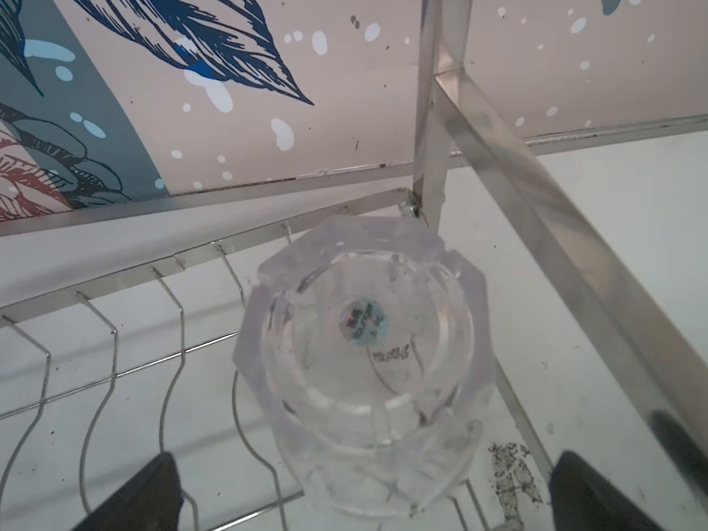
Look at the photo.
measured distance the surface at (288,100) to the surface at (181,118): 85 mm
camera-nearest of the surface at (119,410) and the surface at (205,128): the surface at (119,410)
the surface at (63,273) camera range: 289 mm
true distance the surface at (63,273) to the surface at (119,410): 121 mm
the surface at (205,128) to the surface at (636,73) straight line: 365 mm
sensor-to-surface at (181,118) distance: 298 mm
